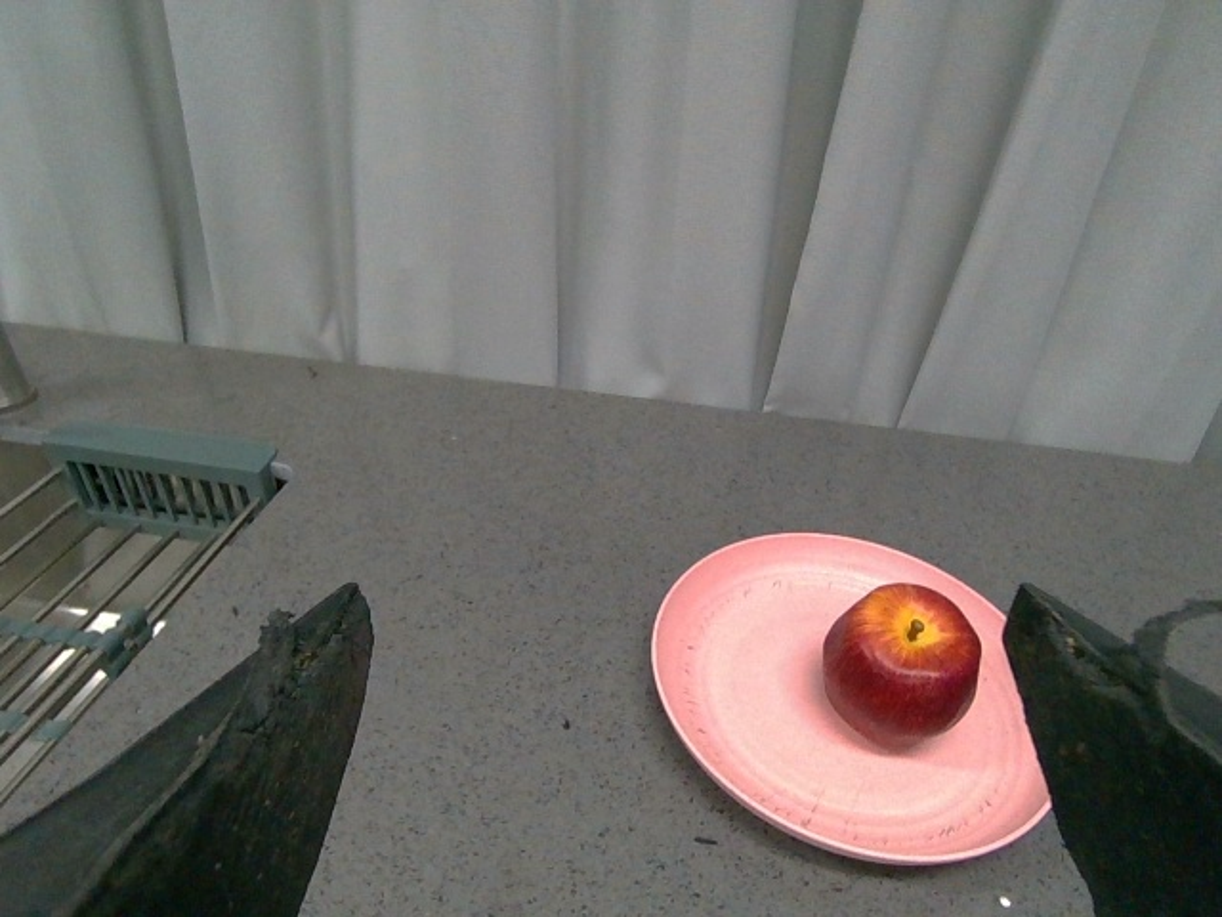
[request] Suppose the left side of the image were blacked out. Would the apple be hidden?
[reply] no
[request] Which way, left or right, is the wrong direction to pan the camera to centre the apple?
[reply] left
